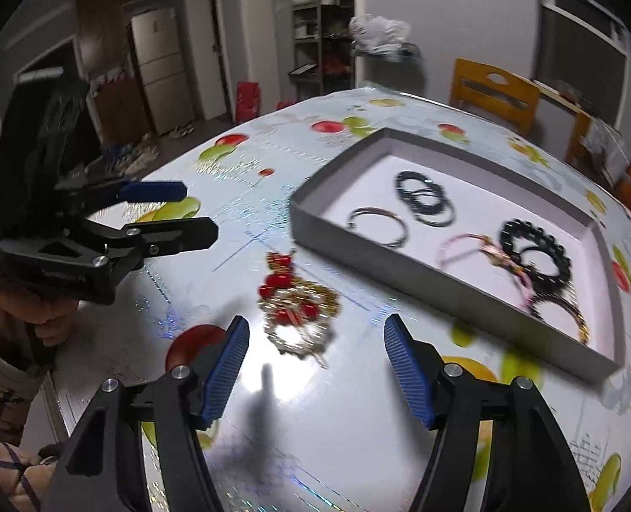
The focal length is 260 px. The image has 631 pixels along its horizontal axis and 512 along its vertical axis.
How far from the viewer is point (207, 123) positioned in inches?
105.50

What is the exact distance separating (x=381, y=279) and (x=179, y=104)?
11.720ft

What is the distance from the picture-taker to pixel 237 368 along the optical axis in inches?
3.83

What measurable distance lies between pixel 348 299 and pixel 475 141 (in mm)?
389

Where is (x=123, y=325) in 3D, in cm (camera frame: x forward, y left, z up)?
(15.2, 14.5, -5.3)

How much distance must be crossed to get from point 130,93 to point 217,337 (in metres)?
3.55

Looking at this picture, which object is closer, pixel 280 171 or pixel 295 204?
pixel 295 204

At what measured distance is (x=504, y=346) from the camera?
0.13 m

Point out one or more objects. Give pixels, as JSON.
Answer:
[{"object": "red-and-gold beaded bracelet", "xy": [299, 307]}]

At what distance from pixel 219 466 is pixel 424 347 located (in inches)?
4.72

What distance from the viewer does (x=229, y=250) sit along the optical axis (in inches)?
7.84

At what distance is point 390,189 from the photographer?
9.61 inches

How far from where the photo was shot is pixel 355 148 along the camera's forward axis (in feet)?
0.80

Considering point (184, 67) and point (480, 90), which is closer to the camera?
point (480, 90)

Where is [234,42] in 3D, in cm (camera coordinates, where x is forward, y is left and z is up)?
(167.1, 73.5, 194.4)

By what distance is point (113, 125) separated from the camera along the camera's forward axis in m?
2.11

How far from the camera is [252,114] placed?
2.02 metres
